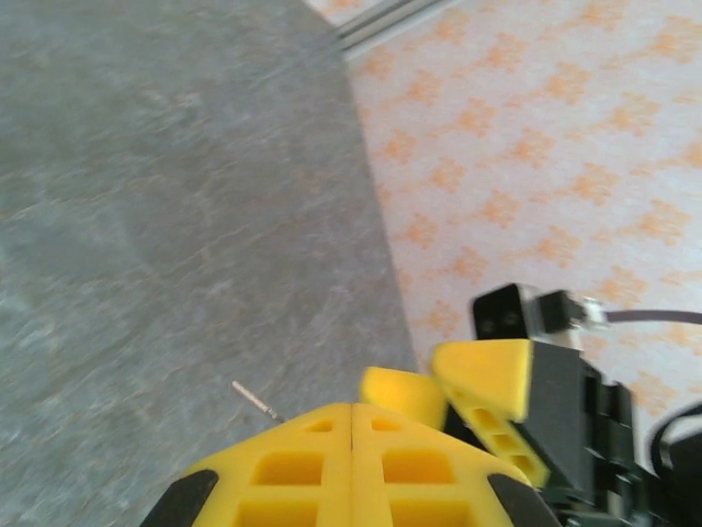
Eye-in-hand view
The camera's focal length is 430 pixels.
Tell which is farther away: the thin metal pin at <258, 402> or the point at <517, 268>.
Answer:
The point at <517, 268> is farther.
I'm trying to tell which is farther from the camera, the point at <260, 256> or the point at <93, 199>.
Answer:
The point at <260, 256> is the more distant one.
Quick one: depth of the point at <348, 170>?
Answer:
It's roughly 22.8 inches from the lens.
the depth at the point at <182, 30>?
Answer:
Around 14.3 inches.
